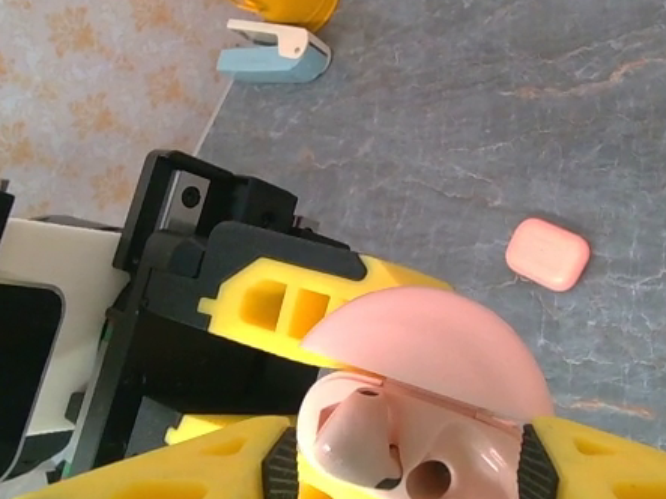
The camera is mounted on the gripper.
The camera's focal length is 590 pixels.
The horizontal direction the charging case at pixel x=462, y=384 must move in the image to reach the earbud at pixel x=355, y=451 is left.
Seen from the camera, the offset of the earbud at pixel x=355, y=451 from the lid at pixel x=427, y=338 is 1.3 cm to the left, 1.9 cm down and 0.6 cm back.
